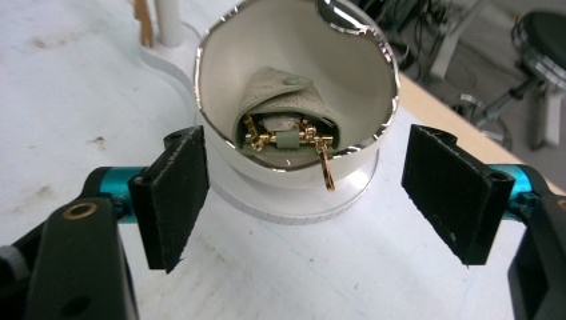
Q: Between pixel 445,70 and pixel 279,195, which is further from where the shot was taken?
A. pixel 445,70 B. pixel 279,195
A: A. pixel 445,70
Q: What's the camera depth reading for pixel 289,122?
A. 36.6 cm B. 79.5 cm C. 16.9 cm D. 172.6 cm
A: C. 16.9 cm
Q: how far away is pixel 228,175 from the camera in this shot
A. 21.9 cm B. 6.3 cm C. 3.4 cm D. 11.8 cm
A: A. 21.9 cm
Q: depth from camera for pixel 36,187
A. 41.2 cm B. 19.9 cm
A: B. 19.9 cm
Q: Pixel 437,72 is it farther from camera than pixel 256,80?
A. No B. Yes
A: B. Yes
